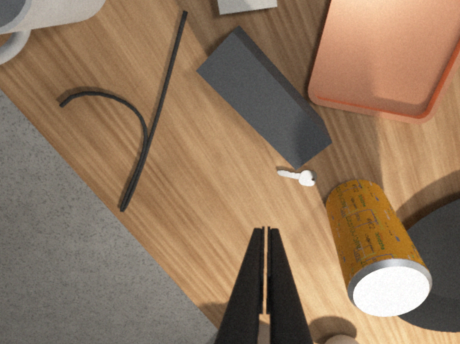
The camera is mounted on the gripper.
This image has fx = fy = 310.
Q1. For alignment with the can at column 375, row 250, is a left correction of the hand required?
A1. No

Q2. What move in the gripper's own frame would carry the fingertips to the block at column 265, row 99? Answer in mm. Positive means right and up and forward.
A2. [-2, +5, +156]

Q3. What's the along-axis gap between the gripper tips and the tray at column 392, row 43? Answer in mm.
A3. 205

